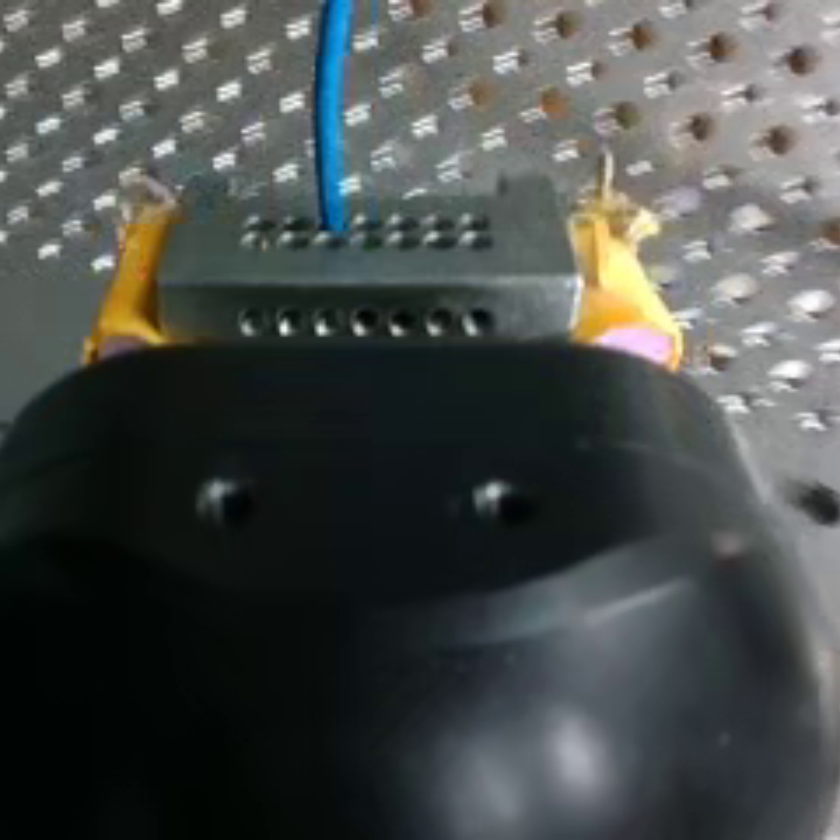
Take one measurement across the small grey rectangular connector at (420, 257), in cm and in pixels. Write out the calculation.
True span ≈ 4.8 cm
Opposite edges: (162, 257), (572, 257)
Span in pixels = 572 − 162 = 410 px
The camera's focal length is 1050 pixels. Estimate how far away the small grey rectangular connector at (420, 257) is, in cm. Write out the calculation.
Distance from the camera = focal length × true span ÷ span in pixels = 1050 × 4.8 ÷ 410 = 12.3 cm
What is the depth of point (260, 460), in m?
0.081
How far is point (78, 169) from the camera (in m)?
0.336
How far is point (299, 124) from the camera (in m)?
0.309
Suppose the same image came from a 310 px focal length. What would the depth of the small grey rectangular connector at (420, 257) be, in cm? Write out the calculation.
Distance from the camera = focal length × true span ÷ span in pixels = 310 × 4.8 ÷ 410 = 3.6 cm
